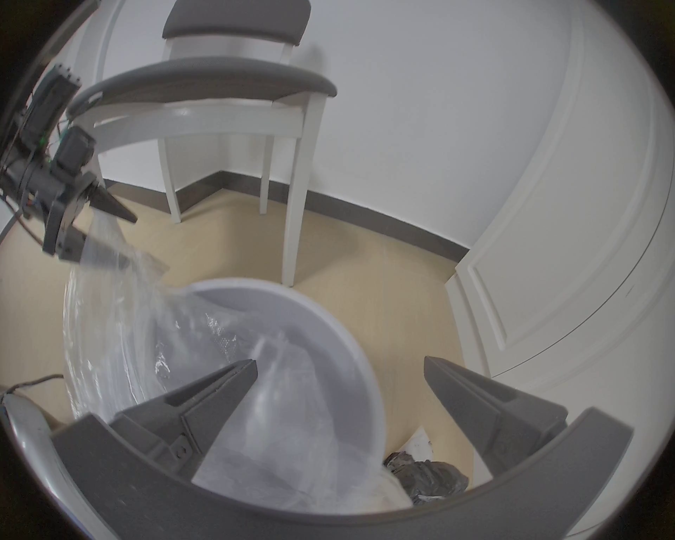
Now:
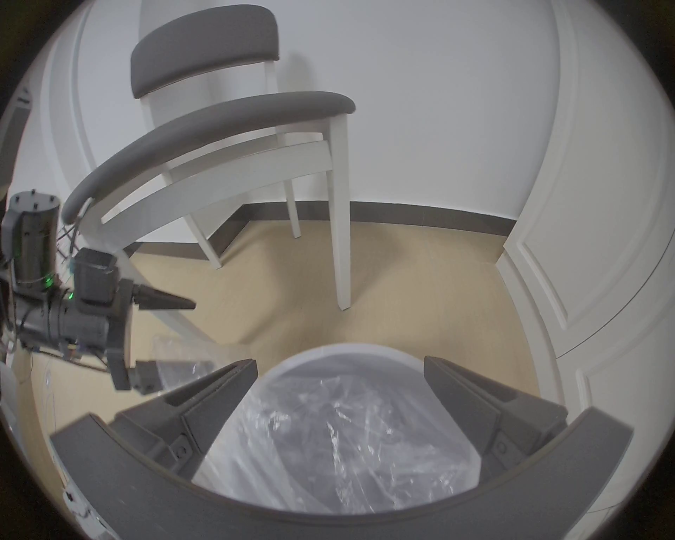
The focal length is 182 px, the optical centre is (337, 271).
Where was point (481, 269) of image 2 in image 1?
[429, 284]
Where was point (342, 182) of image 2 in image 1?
[307, 156]
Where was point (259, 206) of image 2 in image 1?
[235, 177]
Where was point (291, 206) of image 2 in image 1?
[264, 183]
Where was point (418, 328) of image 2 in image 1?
[354, 320]
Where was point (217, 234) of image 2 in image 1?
[186, 190]
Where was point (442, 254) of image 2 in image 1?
[394, 262]
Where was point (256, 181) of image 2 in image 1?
[232, 127]
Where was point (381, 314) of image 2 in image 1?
[320, 299]
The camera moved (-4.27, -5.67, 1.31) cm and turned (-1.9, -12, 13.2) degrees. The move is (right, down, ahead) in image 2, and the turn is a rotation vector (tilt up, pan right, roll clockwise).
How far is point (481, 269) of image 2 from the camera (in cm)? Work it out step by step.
In image 1: (429, 284)
Lens distortion: too large to triangulate
Depth by eye ≈ 53.9 cm
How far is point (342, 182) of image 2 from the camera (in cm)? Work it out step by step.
In image 1: (307, 156)
Lens distortion: too large to triangulate
Depth by eye ≈ 24.0 cm
